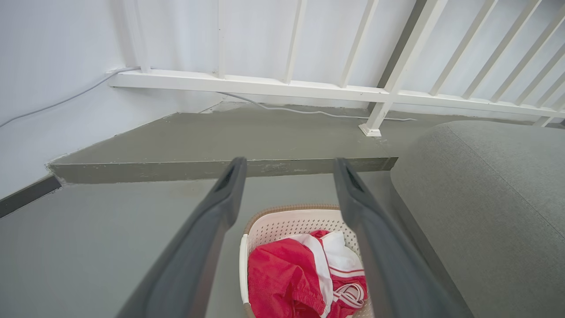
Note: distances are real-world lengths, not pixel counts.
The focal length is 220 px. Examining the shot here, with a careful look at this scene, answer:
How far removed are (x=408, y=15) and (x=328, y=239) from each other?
93.5cm

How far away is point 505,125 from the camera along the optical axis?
0.530 meters

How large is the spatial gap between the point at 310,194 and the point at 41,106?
2.339ft

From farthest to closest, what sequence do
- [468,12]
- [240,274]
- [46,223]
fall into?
[468,12], [46,223], [240,274]

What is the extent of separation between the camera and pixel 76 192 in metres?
0.567

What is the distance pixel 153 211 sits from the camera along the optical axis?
0.568 meters

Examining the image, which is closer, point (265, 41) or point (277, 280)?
point (277, 280)

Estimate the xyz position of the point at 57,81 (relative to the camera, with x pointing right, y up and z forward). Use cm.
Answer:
(-49.9, 15.7, 45.5)

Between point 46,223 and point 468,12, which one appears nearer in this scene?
point 46,223

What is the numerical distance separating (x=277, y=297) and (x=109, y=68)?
663mm

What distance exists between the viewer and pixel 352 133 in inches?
34.71

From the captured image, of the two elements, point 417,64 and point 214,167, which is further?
point 417,64

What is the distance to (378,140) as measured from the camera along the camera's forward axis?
87.4 cm

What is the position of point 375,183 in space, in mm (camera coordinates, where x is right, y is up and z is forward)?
(339, -114, 779)

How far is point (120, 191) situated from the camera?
593 mm

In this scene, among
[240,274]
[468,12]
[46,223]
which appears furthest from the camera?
[468,12]

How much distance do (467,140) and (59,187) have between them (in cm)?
104.4

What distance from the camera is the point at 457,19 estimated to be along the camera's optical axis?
0.807 metres

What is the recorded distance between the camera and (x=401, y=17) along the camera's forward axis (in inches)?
33.92

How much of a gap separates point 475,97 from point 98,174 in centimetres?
142.4

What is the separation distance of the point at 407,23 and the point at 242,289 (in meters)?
1.099

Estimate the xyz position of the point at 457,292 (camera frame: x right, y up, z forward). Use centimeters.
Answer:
(37.6, -30.1, 44.0)

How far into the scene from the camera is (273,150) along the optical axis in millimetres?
718
